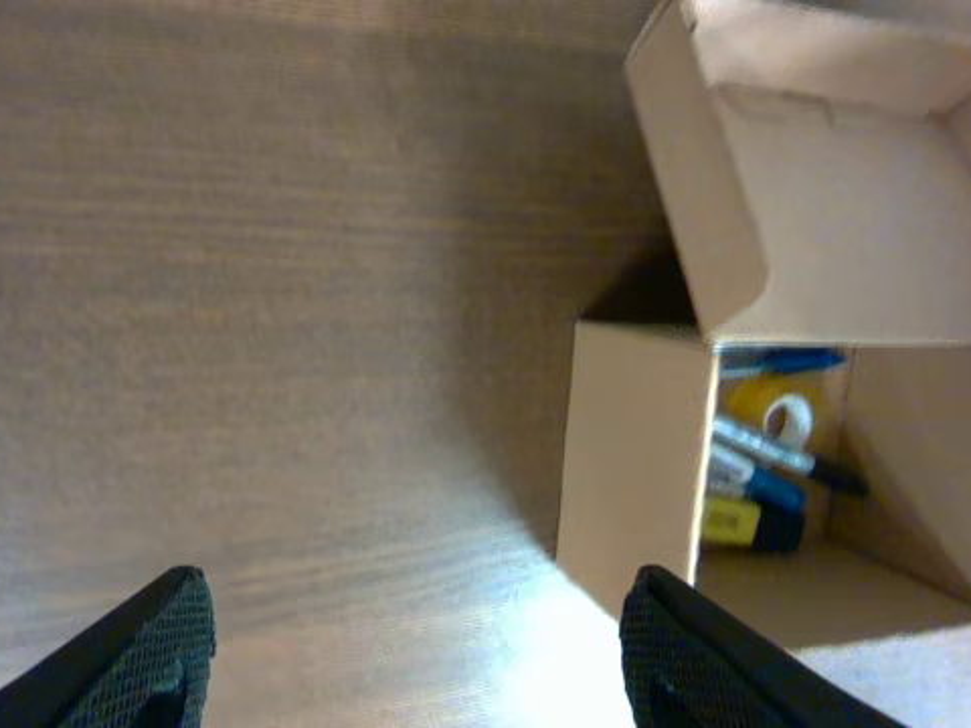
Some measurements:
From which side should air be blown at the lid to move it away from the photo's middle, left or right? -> left
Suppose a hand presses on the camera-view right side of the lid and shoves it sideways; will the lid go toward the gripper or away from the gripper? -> toward the gripper
